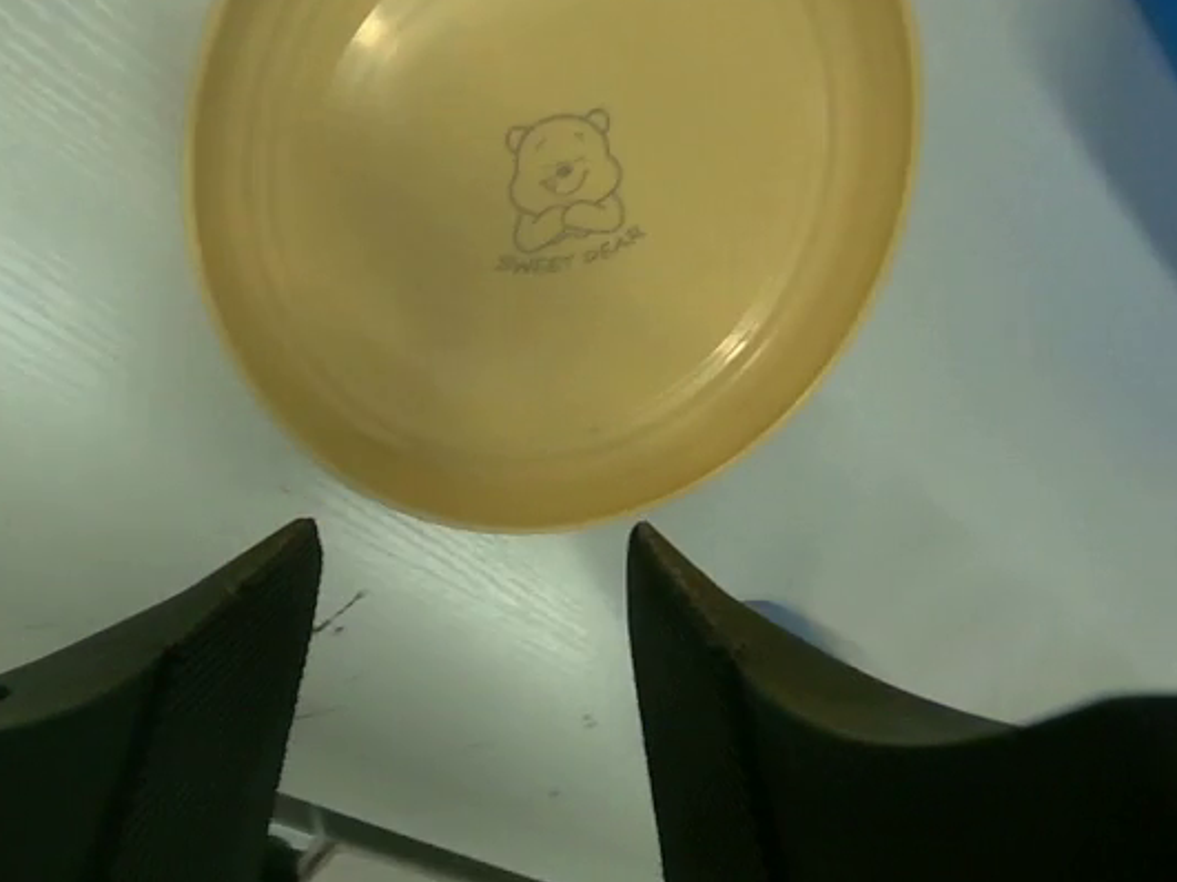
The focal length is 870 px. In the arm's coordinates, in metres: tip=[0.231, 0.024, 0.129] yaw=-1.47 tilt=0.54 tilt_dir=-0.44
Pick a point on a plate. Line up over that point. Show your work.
Plate: pixel (550, 167)
Spot straight below the gripper: (368, 336)
Error right in the image ≈ 0.054 m
Error up in the image ≈ 0.045 m
Image right, in the arm's axes = (cos(yaw), sin(yaw)) = (cos(-1.47), sin(-1.47)) = (0.101, -0.995)
Image up, in the arm's axes = (-sin(yaw), cos(yaw)) = (0.995, 0.101)
Move = error right × image right + error up × image up = 0.054 × (0.101, -0.995) + 0.045 × (0.995, 0.101) = (0.050, -0.049) m
Goal = tip + move = (0.231, 0.024) + (0.050, -0.049) = (0.281, -0.025) m
Distance to move = √(0.050² + (-0.049)²) = 0.070 m
Lined up before the move (within 0.02 m)? 0.070 ≥ 0.02, so no
